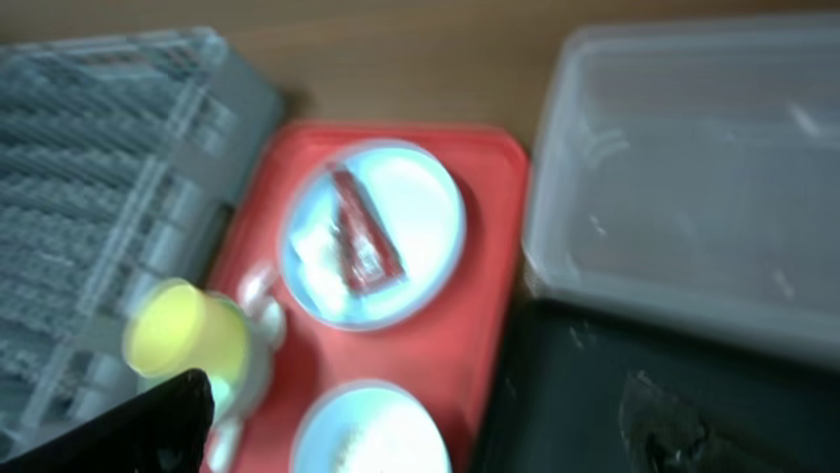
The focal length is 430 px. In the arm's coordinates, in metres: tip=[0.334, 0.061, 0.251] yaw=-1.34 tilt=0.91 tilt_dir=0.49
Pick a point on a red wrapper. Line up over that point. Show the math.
Red wrapper: at (372, 267)
Where the gripper would land: (522, 423)
Offset right in the picture ≈ -0.118 m
Offset up in the picture ≈ 0.127 m
Picture right, in the arm's axes = (cos(yaw), sin(yaw)) = (cos(-1.34), sin(-1.34)) = (0.229, -0.973)
Picture up, in the arm's axes = (-sin(yaw), cos(yaw)) = (0.973, 0.229)
Move = offset right × picture right + offset up × picture up = -0.118 × (0.229, -0.973) + 0.127 × (0.973, 0.229) = (0.097, 0.144) m
Goal = tip + move = (0.334, 0.061) + (0.097, 0.144) = (0.431, 0.205) m
Distance to move = √(0.097² + 0.144²) = 0.174 m
Lined up to begin with (within 0.02 m)? 0.174 ≥ 0.02, so no
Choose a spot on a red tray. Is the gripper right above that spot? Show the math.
Red tray: at (429, 354)
Where the gripper would land: (522, 423)
Offset right in the picture ≈ -0.071 m
Offset up in the picture ≈ 0.054 m
Picture right, in the arm's axes = (cos(yaw), sin(yaw)) = (cos(-1.34), sin(-1.34)) = (0.229, -0.973)
Picture up, in the arm's axes = (-sin(yaw), cos(yaw)) = (0.973, 0.229)
Move = offset right × picture right + offset up × picture up = -0.071 × (0.229, -0.973) + 0.054 × (0.973, 0.229) = (0.036, 0.081) m
Goal = tip + move = (0.334, 0.061) + (0.036, 0.081) = (0.370, 0.142) m
Distance to move = √(0.036² + 0.081²) = 0.089 m
Lined up (within 0.02 m)? 0.089 ≥ 0.02, so no
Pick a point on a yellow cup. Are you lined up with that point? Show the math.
Yellow cup: at (188, 330)
Where the gripper would land: (522, 423)
Offset right in the picture ≈ -0.239 m
Offset up in the picture ≈ 0.063 m
Picture right, in the arm's axes = (cos(yaw), sin(yaw)) = (cos(-1.34), sin(-1.34)) = (0.229, -0.973)
Picture up, in the arm's axes = (-sin(yaw), cos(yaw)) = (0.973, 0.229)
Move = offset right × picture right + offset up × picture up = -0.239 × (0.229, -0.973) + 0.063 × (0.973, 0.229) = (0.007, 0.247) m
Goal = tip + move = (0.334, 0.061) + (0.007, 0.247) = (0.341, 0.308) m
Distance to move = √(0.007² + 0.247²) = 0.247 m
Lined up (within 0.02 m)? 0.247 ≥ 0.02, so no
